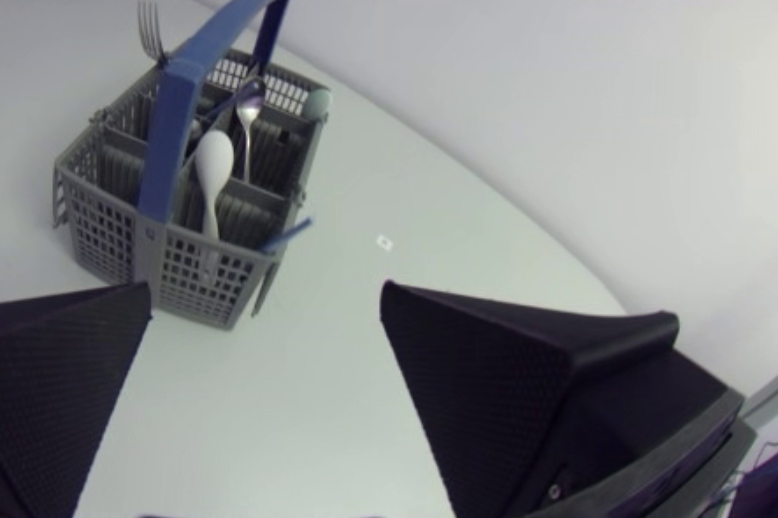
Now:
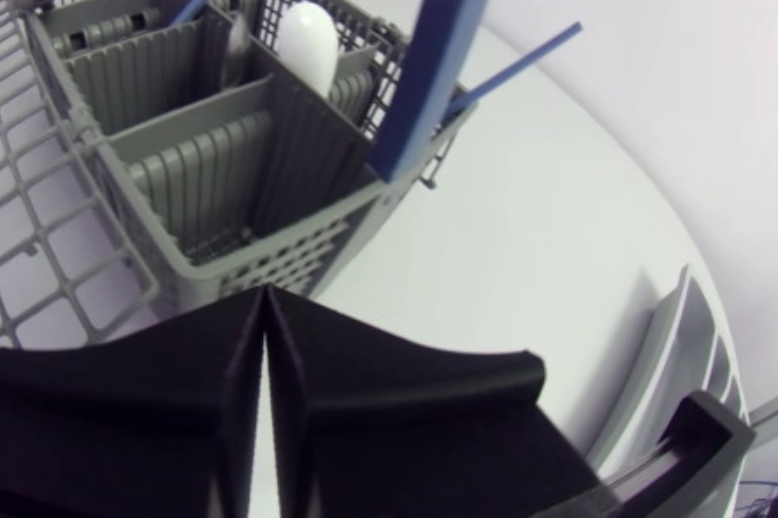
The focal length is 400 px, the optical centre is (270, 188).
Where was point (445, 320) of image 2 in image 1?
[389, 485]
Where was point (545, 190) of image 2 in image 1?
hidden
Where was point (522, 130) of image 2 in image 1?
[455, 264]
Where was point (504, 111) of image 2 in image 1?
[438, 247]
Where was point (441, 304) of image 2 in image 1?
[385, 473]
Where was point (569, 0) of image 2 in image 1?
[504, 102]
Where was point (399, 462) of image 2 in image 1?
on the gripper
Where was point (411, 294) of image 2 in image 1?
[361, 472]
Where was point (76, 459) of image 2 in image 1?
on the gripper
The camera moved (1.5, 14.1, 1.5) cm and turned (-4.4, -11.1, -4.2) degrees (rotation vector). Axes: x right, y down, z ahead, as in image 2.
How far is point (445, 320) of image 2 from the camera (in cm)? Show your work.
Same point in image 1: (389, 485)
Lens distortion: too large to triangulate
Depth ~ 22.3 cm
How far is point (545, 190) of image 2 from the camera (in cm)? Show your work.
Same point in image 1: hidden, so can't triangulate
Depth ~ 32.1 cm
